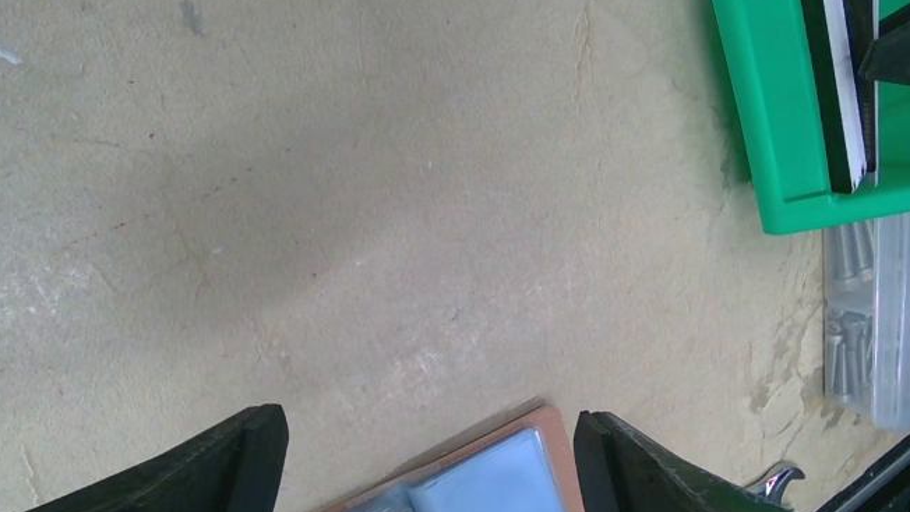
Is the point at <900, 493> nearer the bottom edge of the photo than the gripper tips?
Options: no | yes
yes
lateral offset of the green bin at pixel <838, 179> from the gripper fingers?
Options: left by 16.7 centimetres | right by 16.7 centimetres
right by 16.7 centimetres
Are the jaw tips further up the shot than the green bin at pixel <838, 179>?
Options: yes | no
no
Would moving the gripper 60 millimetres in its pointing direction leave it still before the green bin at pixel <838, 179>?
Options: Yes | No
Yes
